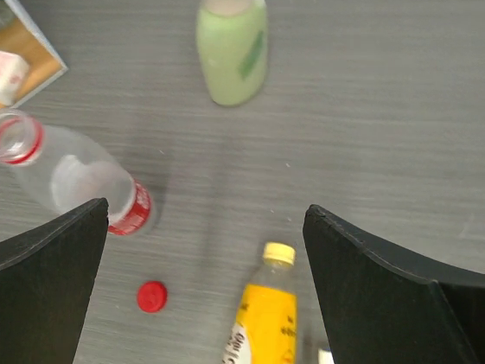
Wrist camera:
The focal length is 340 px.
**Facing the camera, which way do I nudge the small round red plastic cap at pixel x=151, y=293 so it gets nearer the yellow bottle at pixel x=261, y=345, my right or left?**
left

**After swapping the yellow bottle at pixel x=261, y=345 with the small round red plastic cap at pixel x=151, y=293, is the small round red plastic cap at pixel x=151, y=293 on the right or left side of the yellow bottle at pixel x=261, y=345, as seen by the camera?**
right

